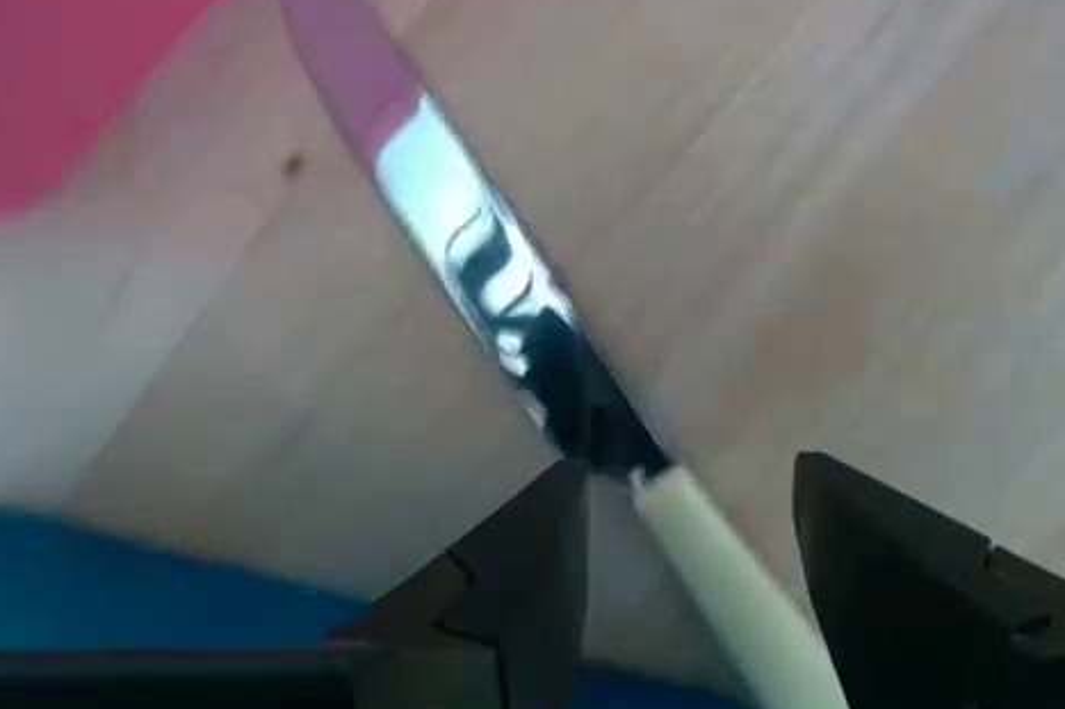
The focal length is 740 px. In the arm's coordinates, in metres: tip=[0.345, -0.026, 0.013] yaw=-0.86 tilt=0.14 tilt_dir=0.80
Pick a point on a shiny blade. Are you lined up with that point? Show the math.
Shiny blade: pixel (450, 231)
Going straight down, the gripper lands at: (675, 440)
Gap right in the image ≈ -0.037 m
Gap up in the image ≈ 0.036 m
Image right, in the arm's axes = (cos(yaw), sin(yaw)) = (cos(-0.86), sin(-0.86)) = (0.652, -0.758)
Image up, in the arm's axes = (-sin(yaw), cos(yaw)) = (0.758, 0.652)
Move = gap right × image right + gap up × image up = -0.037 × (0.652, -0.758) + 0.036 × (0.758, 0.652) = (0.003, 0.052) m
Goal = tip + move = (0.345, -0.026) + (0.003, 0.052) = (0.348, 0.026) m
Length of the move = √(0.003² + 0.052²) = 0.052 m
Lined up (within 0.02 m)? 0.052 ≥ 0.02, so no
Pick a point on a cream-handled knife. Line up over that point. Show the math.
Cream-handled knife: pixel (712, 584)
Going straight down, the gripper lands at: (675, 440)
Gap right in the image ≈ 0.007 m
Gap up in the image ≈ -0.024 m
Image right, in the arm's axes = (cos(yaw), sin(yaw)) = (cos(-0.86), sin(-0.86)) = (0.652, -0.758)
Image up, in the arm's axes = (-sin(yaw), cos(yaw)) = (0.758, 0.652)
Move = gap right × image right + gap up × image up = 0.007 × (0.652, -0.758) + (-0.024) × (0.758, 0.652) = (-0.014, -0.021) m
Goal = tip + move = (0.345, -0.026) + (-0.014, -0.021) = (0.331, -0.047) m
Length of the move = √((-0.014)² + (-0.021)²) = 0.025 m
Lined up before moving (within 0.02 m)? 0.025 ≥ 0.02, so no
